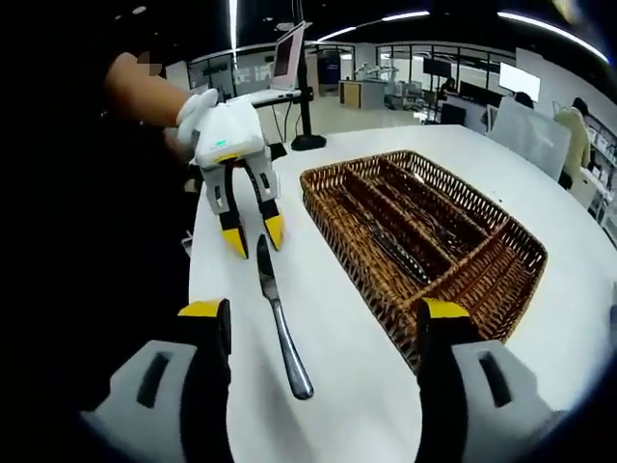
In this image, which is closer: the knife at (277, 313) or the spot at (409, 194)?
Pretty sure it's the knife at (277, 313).

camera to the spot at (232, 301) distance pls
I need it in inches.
About 8.3 inches from the camera.

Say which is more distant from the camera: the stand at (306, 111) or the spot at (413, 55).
The spot at (413, 55), I'd say.

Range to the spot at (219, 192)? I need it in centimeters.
I'd estimate 22.9 centimeters.

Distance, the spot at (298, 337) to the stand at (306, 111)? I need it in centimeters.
78.8 centimeters or so.

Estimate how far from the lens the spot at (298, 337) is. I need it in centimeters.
17.9 centimeters, roughly.

